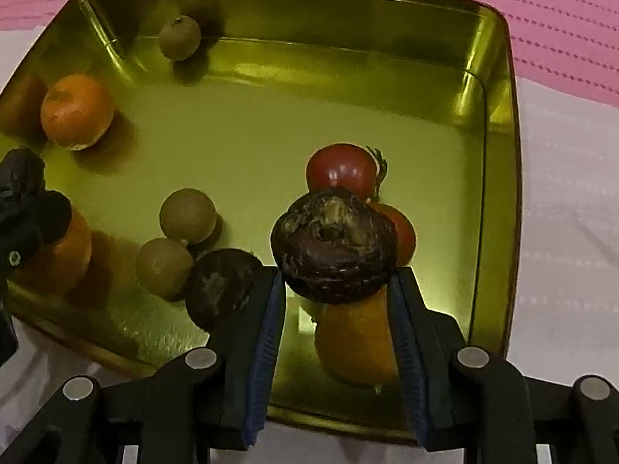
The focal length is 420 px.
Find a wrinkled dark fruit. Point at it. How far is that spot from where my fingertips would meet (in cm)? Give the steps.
Where the fingertips would meet: pixel (339, 288), depth ≈ 12.9 cm
Wrinkled dark fruit: pixel (336, 249), depth ≈ 11.2 cm
Ahead = object depth − fingertip depth = 11.2 − 12.9 = -1.7 cm
Right of the fingertips ≈ -0.1 cm
Down from the fingertips ≈ -1.6 cm
Total distance = √(ahead² + right² + down²) = √((-1.7)² + (-0.1)² + (-1.6)²) = 2.3 cm
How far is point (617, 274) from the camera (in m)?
0.16
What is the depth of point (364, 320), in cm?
12.6
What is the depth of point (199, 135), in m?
0.20
